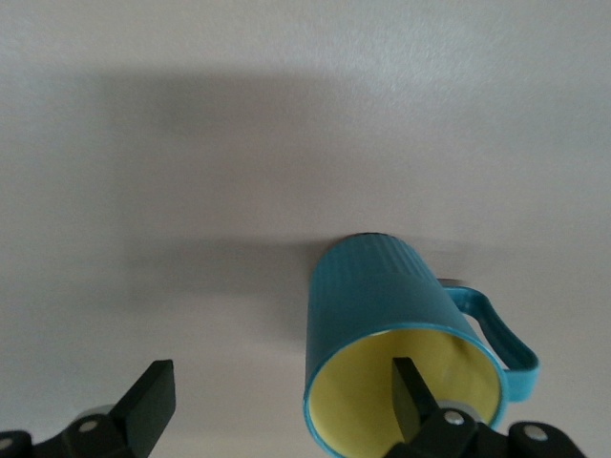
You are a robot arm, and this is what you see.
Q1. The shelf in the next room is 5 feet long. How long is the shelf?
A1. The shelf is 5 feet long.

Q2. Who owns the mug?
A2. I can't tell from the photo who owns it.

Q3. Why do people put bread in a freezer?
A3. Freezing bread slows mould and staling, so it keeps for longer.

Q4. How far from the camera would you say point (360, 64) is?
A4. 18.6 cm

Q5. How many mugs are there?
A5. Just one

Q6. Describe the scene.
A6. A blue mug with a yellow inside lies on its side on a plain, pale surface. Two black gripper fingers reach in from the bottom edge, and the right one overlaps the mug's opening. Soft shadows fall across the surface.

